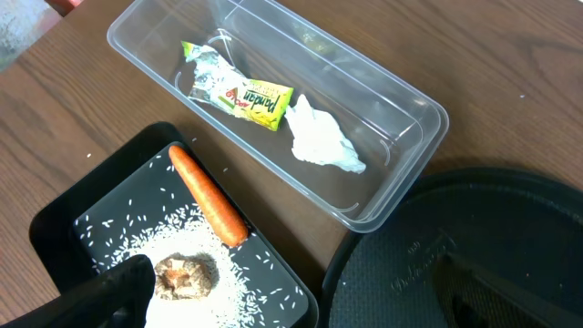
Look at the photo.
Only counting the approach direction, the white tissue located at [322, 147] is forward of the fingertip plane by 220 millimeters.
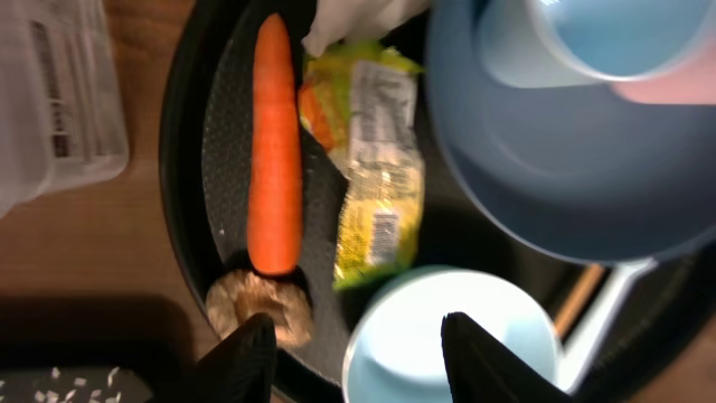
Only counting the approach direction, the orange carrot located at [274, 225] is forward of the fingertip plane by 102 millimeters.
